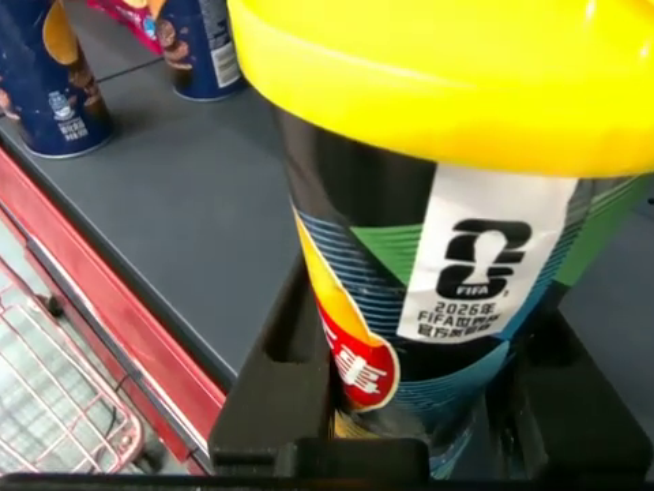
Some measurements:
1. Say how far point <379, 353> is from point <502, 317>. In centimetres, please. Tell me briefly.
Straight-line distance, point <379, 353> to point <502, 317>: 1.9 cm.
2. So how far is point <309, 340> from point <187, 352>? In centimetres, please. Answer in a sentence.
The 3D distance between point <309, 340> and point <187, 352> comes to 18.2 cm.
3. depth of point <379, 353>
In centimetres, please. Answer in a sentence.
Point <379, 353> has a depth from the camera of 6.8 cm.
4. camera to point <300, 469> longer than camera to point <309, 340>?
No
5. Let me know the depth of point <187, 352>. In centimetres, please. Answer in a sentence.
Relative to the camera, point <187, 352> sits at a depth of 25.3 cm.
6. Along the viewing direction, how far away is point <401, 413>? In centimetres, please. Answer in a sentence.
The camera sees point <401, 413> at a depth of 7.9 cm.
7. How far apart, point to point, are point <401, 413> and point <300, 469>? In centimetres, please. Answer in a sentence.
Going straight from point <401, 413> to point <300, 469> covers 2.2 cm.
